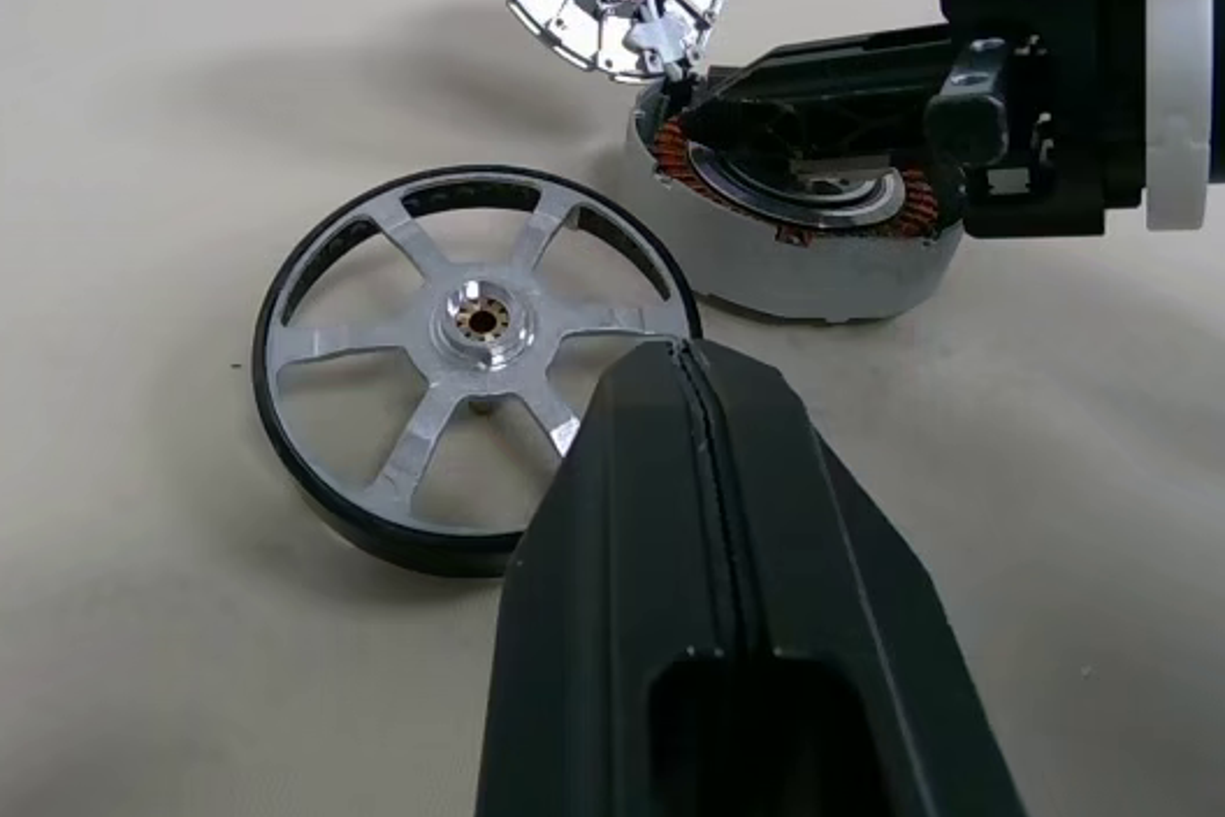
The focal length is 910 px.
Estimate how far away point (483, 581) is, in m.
0.161
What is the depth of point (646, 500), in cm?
6.6
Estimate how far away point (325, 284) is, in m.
0.204
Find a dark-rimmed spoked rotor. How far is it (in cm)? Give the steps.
Pixel: (483, 330)
Edges: (321, 502), (580, 189)
Size in the image = √((580 − 321)² + (502 − 189)²) = 406 px
Real size ≈ 8.2 cm
Distance from the camera = focal length × real size / size in the image = 910 × 8.2 / 406 = 18.4 cm
